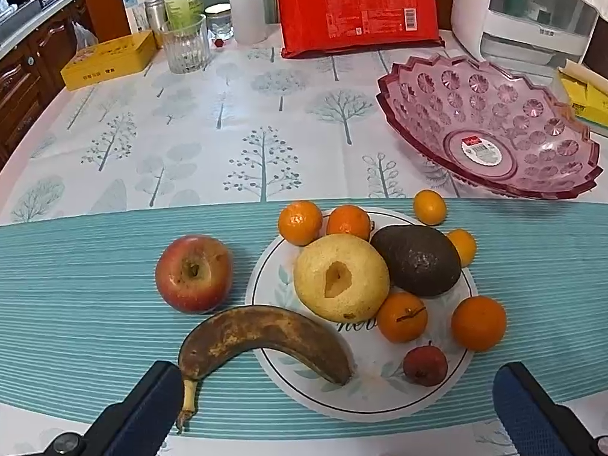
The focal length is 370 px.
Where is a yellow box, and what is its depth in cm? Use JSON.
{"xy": [127, 55], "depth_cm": 51.8}
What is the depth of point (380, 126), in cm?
44.8
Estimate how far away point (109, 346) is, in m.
0.281
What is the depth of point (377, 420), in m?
0.260
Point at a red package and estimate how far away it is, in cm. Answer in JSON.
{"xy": [368, 3], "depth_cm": 49.7}
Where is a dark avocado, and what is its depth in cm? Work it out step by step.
Position in the image: (421, 258)
Edges: (402, 225), (439, 294)
Size in pixels = √((439 - 402)² + (294 - 225)²) = 78 px
Actual size ≈ 6.5 cm
Depth = focal length × actual size / size in pixels = 370 × 6.5 / 78 = 30.8 cm
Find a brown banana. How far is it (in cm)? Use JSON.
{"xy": [241, 329], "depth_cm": 26.8}
